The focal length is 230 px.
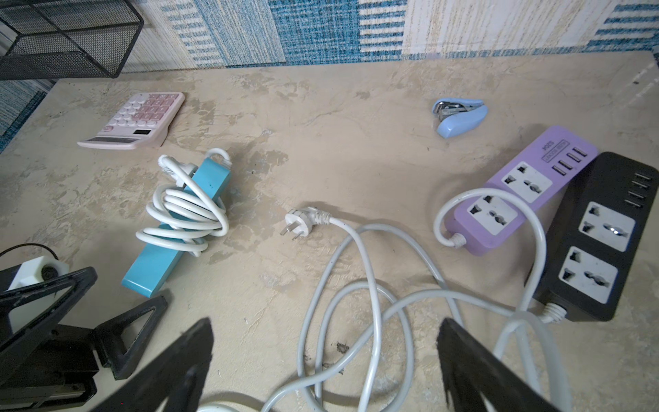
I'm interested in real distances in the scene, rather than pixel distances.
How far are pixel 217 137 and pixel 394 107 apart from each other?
0.289 m

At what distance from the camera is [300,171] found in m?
0.332

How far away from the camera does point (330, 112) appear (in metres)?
0.364

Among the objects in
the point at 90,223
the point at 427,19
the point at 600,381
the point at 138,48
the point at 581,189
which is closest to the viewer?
the point at 600,381

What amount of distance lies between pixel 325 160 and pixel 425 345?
0.776ft

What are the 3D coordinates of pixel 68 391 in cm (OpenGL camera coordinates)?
(-24.1, -16.4, -21.7)

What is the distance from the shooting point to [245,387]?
0.242 m

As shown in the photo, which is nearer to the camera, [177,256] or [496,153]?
[177,256]

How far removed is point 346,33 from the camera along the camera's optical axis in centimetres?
38.1

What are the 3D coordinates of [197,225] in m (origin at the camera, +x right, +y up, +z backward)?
(-0.149, -0.023, -0.269)

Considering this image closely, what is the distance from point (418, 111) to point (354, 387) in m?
0.330

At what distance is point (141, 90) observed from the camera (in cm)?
47.9

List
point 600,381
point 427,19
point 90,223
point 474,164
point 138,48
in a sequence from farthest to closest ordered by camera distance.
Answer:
point 138,48
point 90,223
point 427,19
point 474,164
point 600,381

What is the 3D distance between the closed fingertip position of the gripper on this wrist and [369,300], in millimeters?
172

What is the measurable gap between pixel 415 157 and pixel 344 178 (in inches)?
3.86

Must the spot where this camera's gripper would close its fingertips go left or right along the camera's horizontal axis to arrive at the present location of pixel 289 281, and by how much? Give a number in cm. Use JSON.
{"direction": "left", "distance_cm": 4.3}

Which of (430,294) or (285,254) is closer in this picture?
(430,294)

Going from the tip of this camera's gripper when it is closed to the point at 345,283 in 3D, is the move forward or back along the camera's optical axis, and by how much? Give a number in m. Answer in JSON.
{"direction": "forward", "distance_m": 0.169}

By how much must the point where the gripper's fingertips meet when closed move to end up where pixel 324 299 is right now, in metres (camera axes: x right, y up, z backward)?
(-0.003, -0.050, -0.167)

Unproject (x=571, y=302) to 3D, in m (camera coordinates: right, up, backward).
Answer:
(0.208, -0.078, -0.196)

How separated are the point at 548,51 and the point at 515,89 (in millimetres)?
98

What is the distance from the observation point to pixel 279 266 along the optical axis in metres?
0.285

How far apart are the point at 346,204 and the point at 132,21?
485mm

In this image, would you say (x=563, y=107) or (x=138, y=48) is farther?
(x=138, y=48)

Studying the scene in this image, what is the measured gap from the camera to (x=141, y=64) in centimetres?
50.5

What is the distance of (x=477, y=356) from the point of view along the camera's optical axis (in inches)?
2.92

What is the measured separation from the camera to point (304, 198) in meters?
0.314
